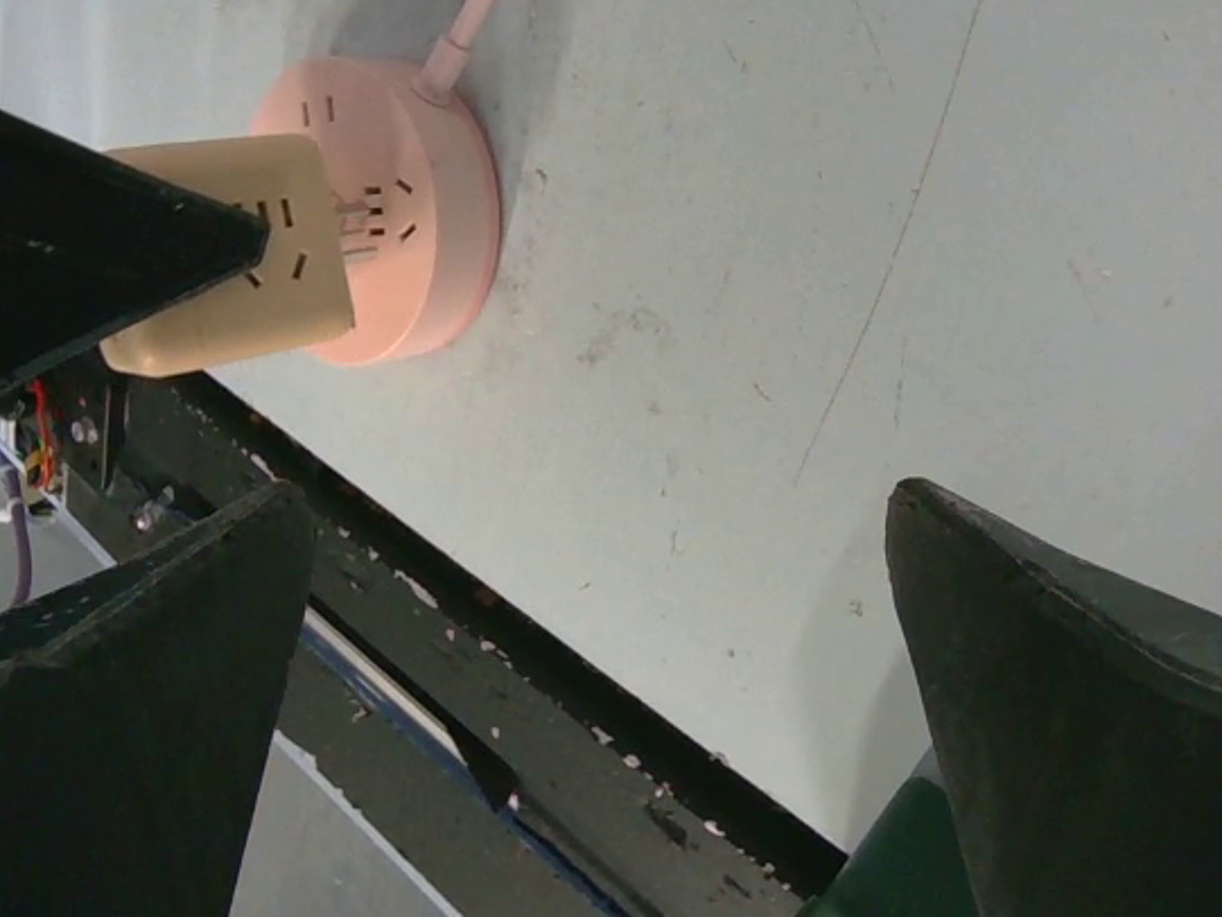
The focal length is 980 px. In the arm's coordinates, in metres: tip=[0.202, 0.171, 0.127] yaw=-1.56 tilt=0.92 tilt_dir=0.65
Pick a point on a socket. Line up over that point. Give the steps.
Socket: at (403, 143)
Going straight down, the gripper lands at: (899, 375)
Offset right in the image ≈ -0.142 m
Offset up in the image ≈ 0.061 m
Image right, in the arm's axes = (cos(yaw), sin(yaw)) = (cos(-1.56), sin(-1.56)) = (0.011, -1.000)
Image up, in the arm's axes = (-sin(yaw), cos(yaw)) = (1.000, 0.011)
Move = offset right × image right + offset up × image up = -0.142 × (0.011, -1.000) + 0.061 × (1.000, 0.011) = (0.059, 0.143) m
Goal = tip + move = (0.202, 0.171) + (0.059, 0.143) = (0.261, 0.314) m
Length of the move = √(0.059² + 0.143²) = 0.155 m
Lined up before moving (within 0.02 m)? 0.155 ≥ 0.02, so no
